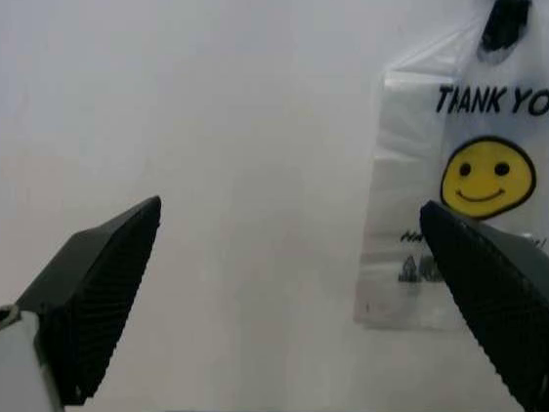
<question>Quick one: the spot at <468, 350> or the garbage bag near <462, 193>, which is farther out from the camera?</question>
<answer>spot at <468, 350></answer>
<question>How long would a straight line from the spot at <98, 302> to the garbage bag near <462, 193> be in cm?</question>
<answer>47</answer>
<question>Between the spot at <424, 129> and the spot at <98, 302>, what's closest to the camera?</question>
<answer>spot at <98, 302></answer>
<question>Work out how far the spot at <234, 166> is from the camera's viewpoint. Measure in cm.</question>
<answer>43</answer>
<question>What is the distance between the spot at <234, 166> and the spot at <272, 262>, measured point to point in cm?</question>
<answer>12</answer>
